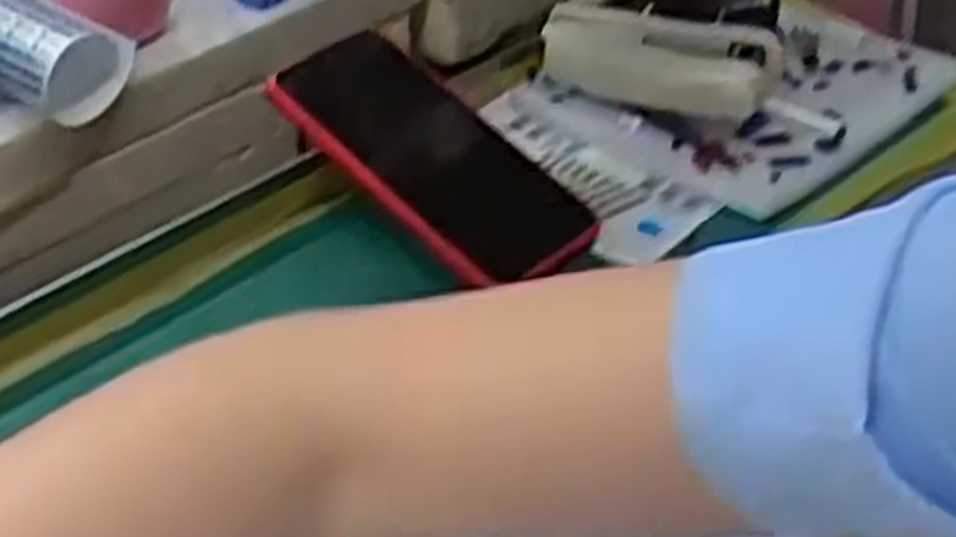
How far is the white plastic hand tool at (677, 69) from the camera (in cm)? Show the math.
Edges: (541, 35), (785, 67)
Actual span parallel to the image plane ≈ 12.8 cm
Span in the image = √((785 - 541)² + (67 - 35)²) = 246 px
Focal length ≈ 1310 px
Depth = focal length · actual span / span in the image = 1310 · 12.8 / 246 = 68.2 cm
